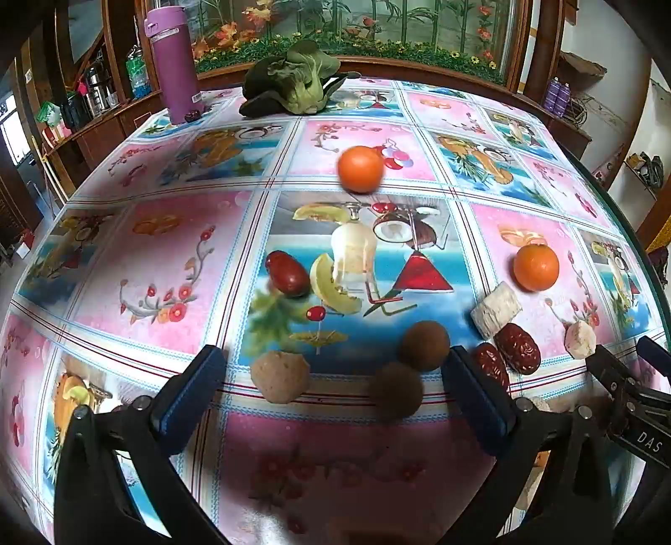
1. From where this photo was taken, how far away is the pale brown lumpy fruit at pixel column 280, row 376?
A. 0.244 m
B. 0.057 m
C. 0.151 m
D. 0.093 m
D
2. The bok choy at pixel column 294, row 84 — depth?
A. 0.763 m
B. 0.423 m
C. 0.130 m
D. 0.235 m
D
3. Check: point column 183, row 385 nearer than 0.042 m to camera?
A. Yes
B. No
B
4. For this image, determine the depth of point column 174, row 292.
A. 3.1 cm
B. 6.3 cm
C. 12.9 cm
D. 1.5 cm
C
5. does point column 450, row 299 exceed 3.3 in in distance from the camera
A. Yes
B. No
A
